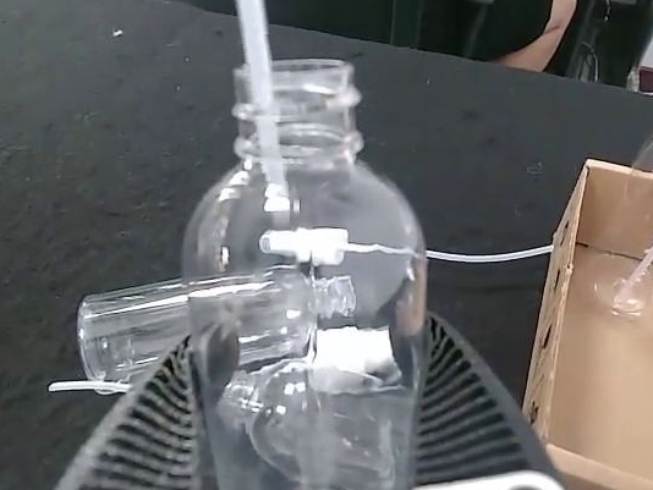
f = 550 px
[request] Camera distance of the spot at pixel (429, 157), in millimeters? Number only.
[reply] 370
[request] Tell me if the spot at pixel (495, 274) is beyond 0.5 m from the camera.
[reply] nope
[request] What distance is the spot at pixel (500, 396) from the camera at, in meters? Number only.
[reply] 0.097
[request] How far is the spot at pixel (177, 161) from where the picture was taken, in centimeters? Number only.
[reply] 37.2
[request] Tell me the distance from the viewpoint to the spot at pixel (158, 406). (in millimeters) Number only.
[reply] 100
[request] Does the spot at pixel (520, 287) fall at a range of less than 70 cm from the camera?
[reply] yep
